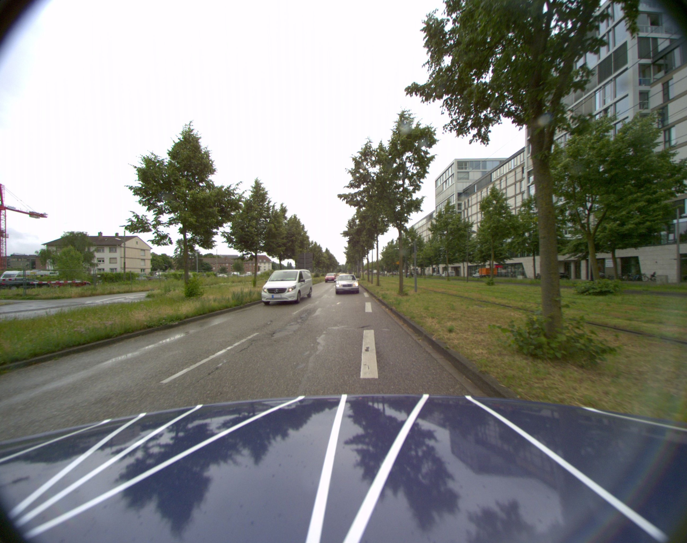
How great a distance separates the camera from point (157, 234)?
13.1 m

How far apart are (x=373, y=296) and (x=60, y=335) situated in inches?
513

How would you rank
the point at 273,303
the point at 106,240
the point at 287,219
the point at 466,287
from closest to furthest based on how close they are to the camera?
the point at 273,303
the point at 466,287
the point at 287,219
the point at 106,240

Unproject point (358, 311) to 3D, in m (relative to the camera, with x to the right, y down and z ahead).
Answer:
(0.62, 1.72, 11.22)

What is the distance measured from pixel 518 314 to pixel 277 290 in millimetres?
10414

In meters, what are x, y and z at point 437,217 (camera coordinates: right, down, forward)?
(12.83, -7.86, 33.26)

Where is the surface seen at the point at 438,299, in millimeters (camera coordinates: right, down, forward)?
(5431, 1476, 14030)

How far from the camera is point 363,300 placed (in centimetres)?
1518

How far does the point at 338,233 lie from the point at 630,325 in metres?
28.6

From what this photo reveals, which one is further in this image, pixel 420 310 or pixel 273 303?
pixel 273 303

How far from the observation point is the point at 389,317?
9092 mm

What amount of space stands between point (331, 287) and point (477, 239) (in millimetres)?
29924

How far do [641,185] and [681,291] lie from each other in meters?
13.0

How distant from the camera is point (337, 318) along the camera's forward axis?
29.7 ft

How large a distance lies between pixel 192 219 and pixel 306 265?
26612 millimetres

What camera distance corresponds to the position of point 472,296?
15425 mm

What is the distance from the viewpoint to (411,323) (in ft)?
24.2

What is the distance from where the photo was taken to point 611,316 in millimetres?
8158

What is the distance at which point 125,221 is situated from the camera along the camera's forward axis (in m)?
12.0

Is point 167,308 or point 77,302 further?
point 77,302

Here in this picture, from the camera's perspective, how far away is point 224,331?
7391mm

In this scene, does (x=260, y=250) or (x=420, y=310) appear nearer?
(x=420, y=310)

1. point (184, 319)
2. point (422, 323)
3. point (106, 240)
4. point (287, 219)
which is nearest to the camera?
point (422, 323)
